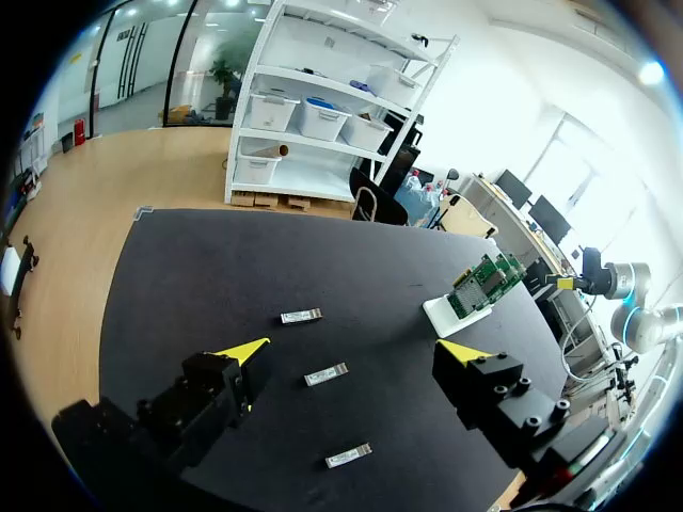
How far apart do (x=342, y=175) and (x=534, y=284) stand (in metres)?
2.369

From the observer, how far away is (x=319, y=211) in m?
1.808

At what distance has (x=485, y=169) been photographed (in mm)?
2624

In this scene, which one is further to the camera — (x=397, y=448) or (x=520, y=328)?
(x=520, y=328)

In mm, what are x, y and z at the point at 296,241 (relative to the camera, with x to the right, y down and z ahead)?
(-98, -34, 384)

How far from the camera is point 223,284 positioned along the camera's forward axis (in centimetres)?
27.1

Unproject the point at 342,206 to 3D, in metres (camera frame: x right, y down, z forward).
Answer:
(-0.091, -0.497, 2.007)

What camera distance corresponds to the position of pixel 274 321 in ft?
0.894

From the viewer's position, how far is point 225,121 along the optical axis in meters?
2.198

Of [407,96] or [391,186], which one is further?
[391,186]

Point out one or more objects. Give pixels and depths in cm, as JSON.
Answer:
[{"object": "table", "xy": [193, 277], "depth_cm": 25.3}, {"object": "holder", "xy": [443, 312], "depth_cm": 41.5}]

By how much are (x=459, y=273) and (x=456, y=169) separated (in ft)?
8.466

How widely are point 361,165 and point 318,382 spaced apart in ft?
6.472

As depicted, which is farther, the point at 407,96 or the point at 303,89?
the point at 303,89

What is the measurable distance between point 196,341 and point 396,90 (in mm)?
1635

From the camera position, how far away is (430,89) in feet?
3.846

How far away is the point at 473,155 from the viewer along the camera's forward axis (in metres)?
2.410

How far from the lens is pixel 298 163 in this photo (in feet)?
6.038
